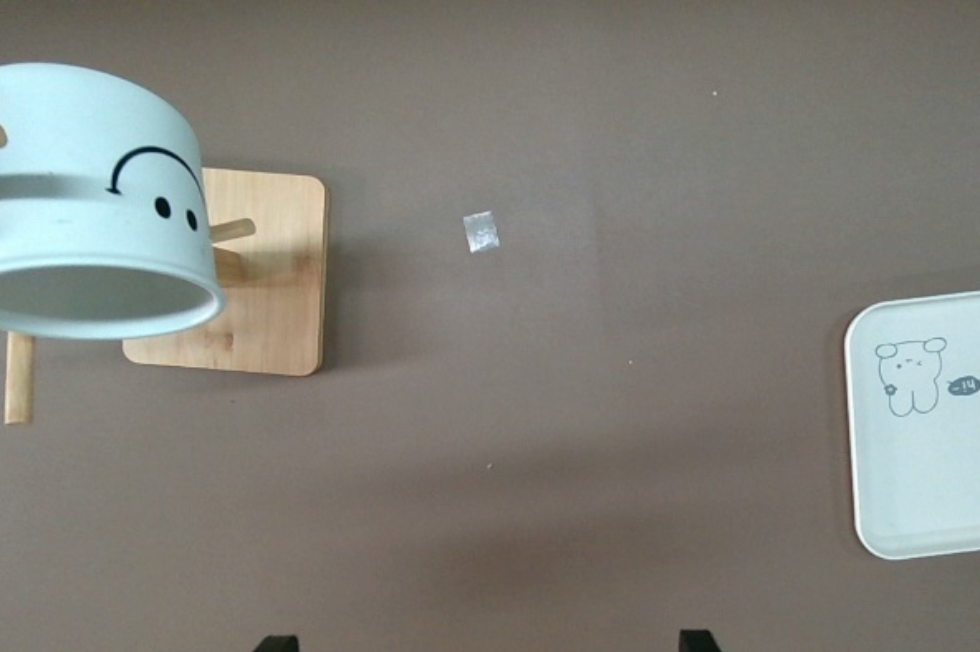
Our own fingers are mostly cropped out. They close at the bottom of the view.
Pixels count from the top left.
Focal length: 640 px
- what's the in-plane offset to the cup seen at (100, 199) from the tool tip's line
Answer in millimetres. Answer in JSON. Use signs: + is left and down.
- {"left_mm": 156, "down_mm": -133}
- how much to move the arm left or right and up or down so it lines up with the wooden stand seen at (230, 273)
Answer in millimetres. Answer in JSON. Use signs: + is left and down.
- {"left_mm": 228, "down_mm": -134}
- Along the gripper's forward direction, how far do the fingertips have left to the wooden stand seen at (230, 273)? Answer in millimetres. Answer in JSON.
- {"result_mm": 347}
